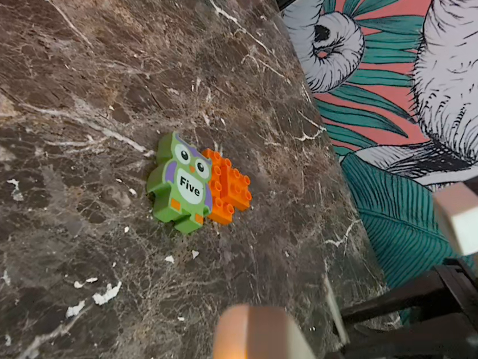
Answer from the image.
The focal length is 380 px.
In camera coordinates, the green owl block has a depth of 29.9 cm.
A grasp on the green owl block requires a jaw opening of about 5.2 cm.
